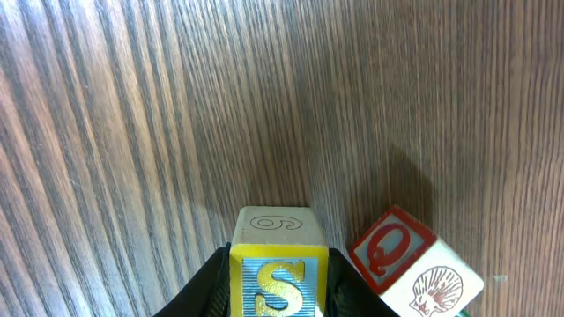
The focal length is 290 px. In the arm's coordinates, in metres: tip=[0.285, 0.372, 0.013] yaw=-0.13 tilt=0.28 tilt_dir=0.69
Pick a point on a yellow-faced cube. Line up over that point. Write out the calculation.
Yellow-faced cube: pixel (278, 254)
Where the gripper would land: (278, 262)
Gap right in the image ≈ -0.001 m
Gap up in the image ≈ 0.009 m
Image right, in the arm's axes = (cos(yaw), sin(yaw)) = (cos(-0.13), sin(-0.13)) = (0.992, -0.130)
Image up, in the arm's axes = (-sin(yaw), cos(yaw)) = (0.130, 0.992)
Move = gap right × image right + gap up × image up = -0.001 × (0.992, -0.130) + 0.009 × (0.130, 0.992) = (0.000, 0.009) m
Goal = tip + move = (0.285, 0.372) + (0.000, 0.009) = (0.285, 0.381) m
Distance to move = √(0.000² + 0.009²) = 0.009 m
Lined up already (within 0.02 m)? 0.009 < 0.02, so yes
